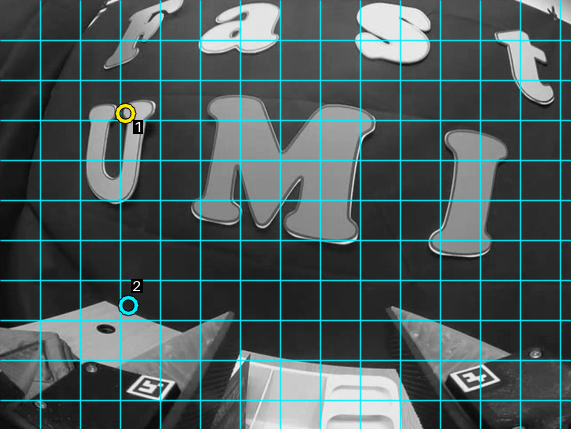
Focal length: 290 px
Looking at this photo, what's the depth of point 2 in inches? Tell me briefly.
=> Around 28.1 inches.
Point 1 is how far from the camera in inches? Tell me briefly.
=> About 24.0 inches.
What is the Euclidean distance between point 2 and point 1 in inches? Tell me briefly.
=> Just about 24.3 inches.
